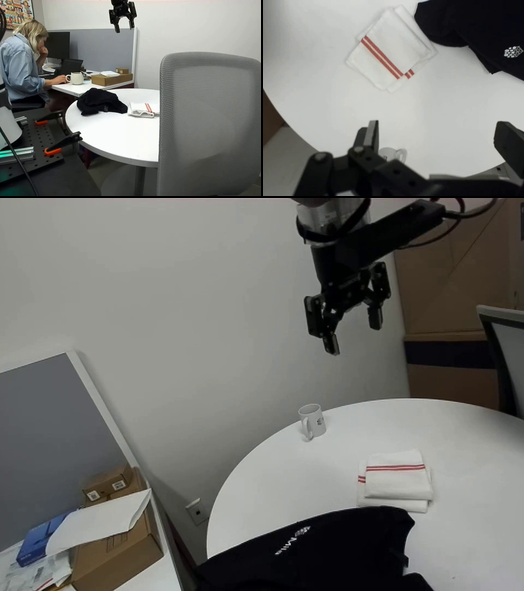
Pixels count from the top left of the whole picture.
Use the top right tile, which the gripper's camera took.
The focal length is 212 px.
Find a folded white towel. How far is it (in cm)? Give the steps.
Pixel: (396, 43)
Edge pixels: (363, 75), (417, 25)
Size in pixels = sqrt((417 - 363)**2 + (75 - 25)**2) = 74 px
Actual size ~ 18.6 cm
Distance = focal length * actual size / size in pixels = 212 * 18.6 / 74 = 53.3 cm
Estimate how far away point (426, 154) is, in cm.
71.8
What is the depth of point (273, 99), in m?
0.679
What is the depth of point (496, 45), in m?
0.483
